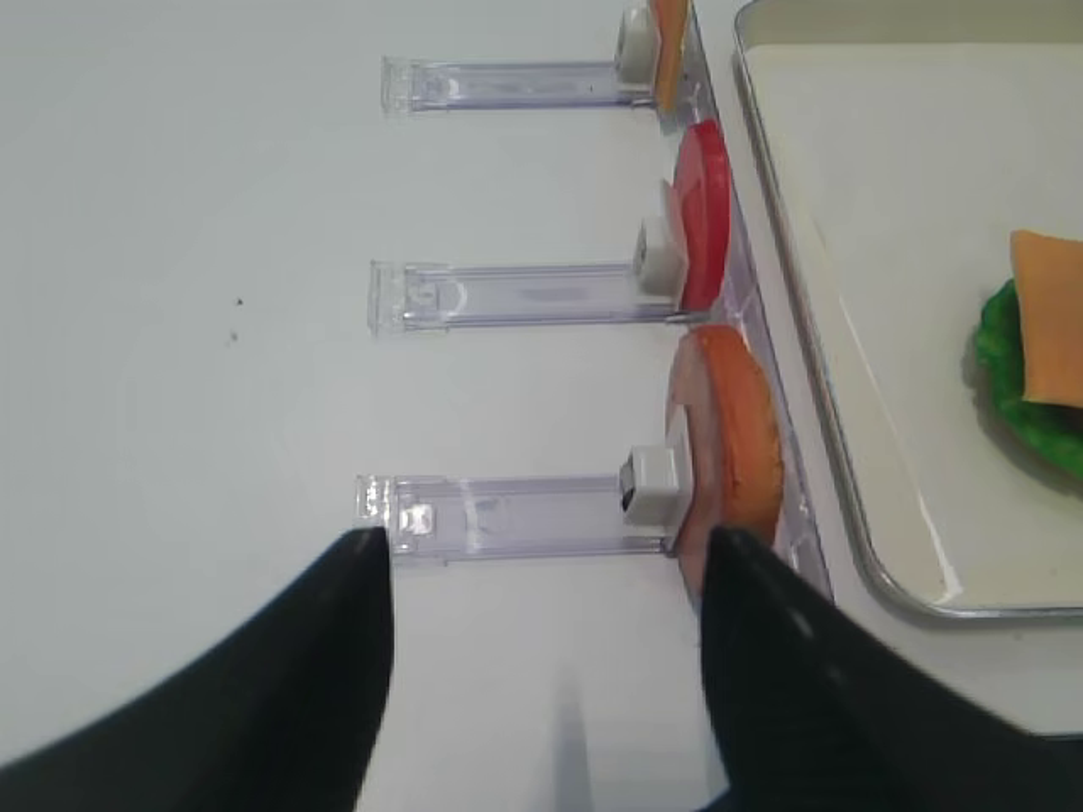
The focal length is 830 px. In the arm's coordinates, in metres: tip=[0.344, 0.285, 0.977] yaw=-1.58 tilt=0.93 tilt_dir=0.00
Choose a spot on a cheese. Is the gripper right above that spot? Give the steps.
Cheese: at (1046, 263)
Spot straight below the gripper: (551, 754)
Offset right in the picture: about 0.210 m
Offset up in the picture: about 0.182 m
Picture right, in the arm's axes = (cos(yaw), sin(yaw)) = (cos(-1.58), sin(-1.58)) = (-0.009, -1.000)
Picture up, in the arm's axes = (-sin(yaw), cos(yaw)) = (1.000, -0.009)
Move = offset right * picture right + offset up * picture up = 0.210 * (-0.009, -1.000) + 0.182 * (1.000, -0.009) = (0.180, -0.212) m
New position = tip + move = (0.344, 0.285) + (0.180, -0.212) = (0.524, 0.073) m
Distance to move = sqrt(0.180^2 + (-0.212)^2) = 0.278 m
Lined up (within 0.02 m)? 0.278 >= 0.02, so no
